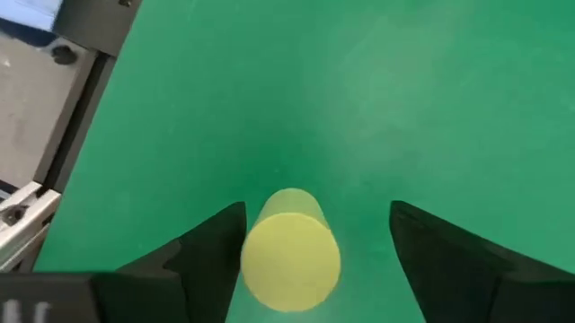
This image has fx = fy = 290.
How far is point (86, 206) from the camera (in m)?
0.158
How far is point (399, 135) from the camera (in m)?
0.149
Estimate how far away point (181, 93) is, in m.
0.156
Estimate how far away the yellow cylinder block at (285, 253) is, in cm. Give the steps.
Real size ~ 2.7 cm
Edge pixels: (242, 274), (332, 232)
Size in the image = sqrt((332 - 242)**2 + (274 - 232)**2) = 99 px
Distance = focal length * real size / size in the image = 290 * 2.7 / 99 = 7.9 cm
